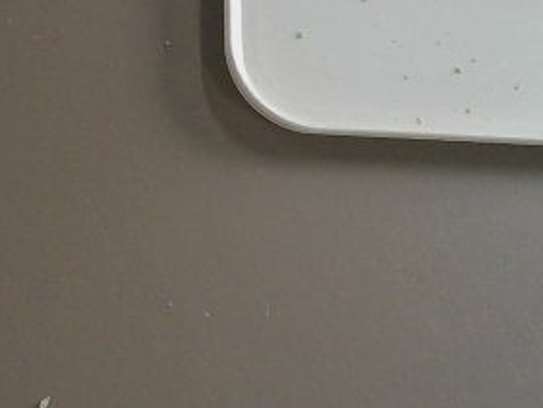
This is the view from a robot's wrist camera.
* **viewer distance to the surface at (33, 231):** 30.7 centimeters.
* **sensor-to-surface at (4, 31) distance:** 31.8 centimeters.
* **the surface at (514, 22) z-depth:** 38.8 centimeters.
